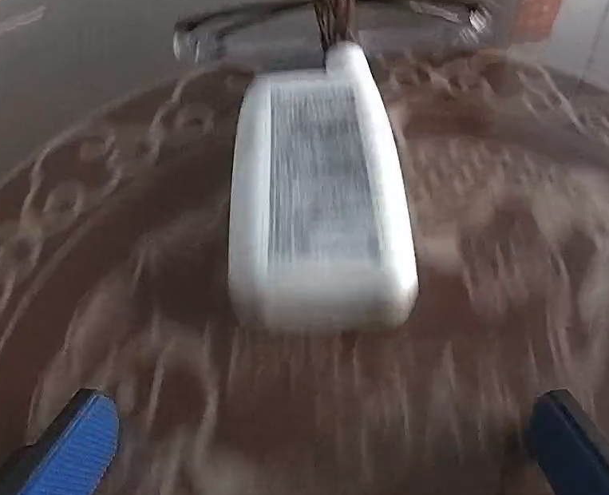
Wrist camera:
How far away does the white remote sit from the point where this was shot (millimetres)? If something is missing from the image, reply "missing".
Around 132 millimeters
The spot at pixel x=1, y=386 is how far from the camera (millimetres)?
Around 122 millimeters
